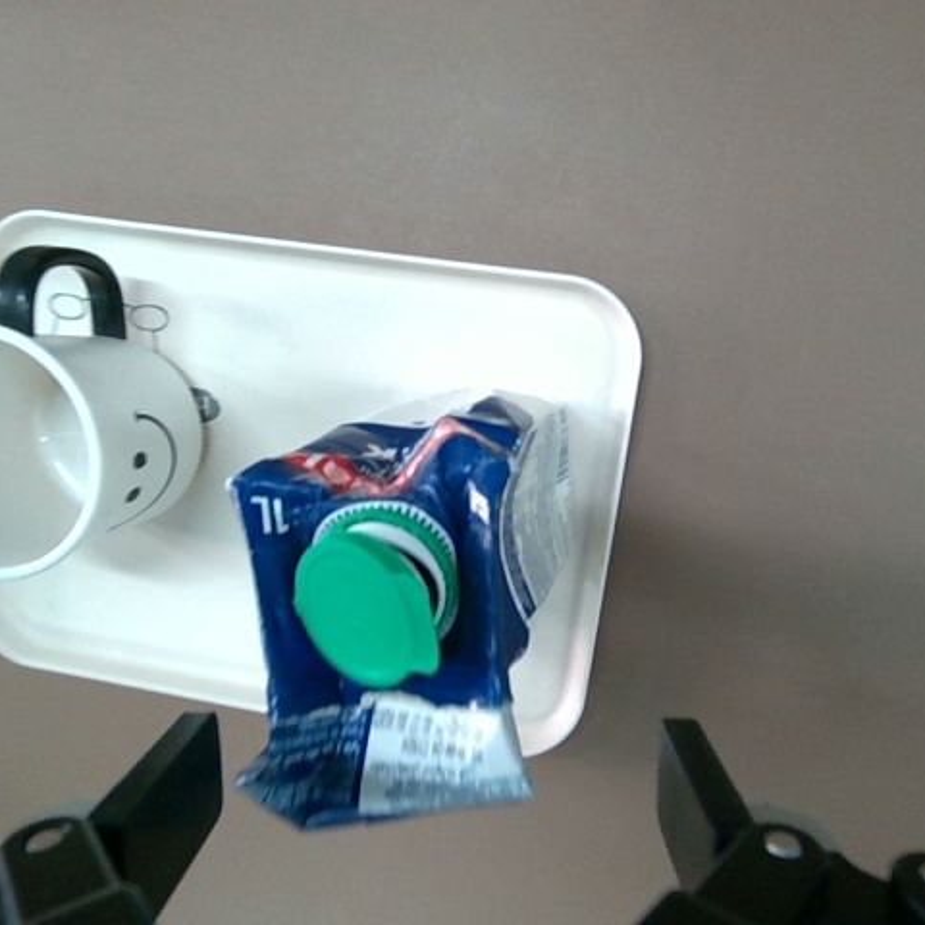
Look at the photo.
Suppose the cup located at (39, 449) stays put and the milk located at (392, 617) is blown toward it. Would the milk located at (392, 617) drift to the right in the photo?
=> No
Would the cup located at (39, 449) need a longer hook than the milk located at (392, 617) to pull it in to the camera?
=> Yes
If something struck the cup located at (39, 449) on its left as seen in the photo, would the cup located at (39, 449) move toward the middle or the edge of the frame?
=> The middle
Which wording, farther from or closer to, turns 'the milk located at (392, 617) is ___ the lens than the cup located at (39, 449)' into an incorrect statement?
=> Farther from
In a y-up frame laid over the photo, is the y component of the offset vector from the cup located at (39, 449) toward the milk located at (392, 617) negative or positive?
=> Negative
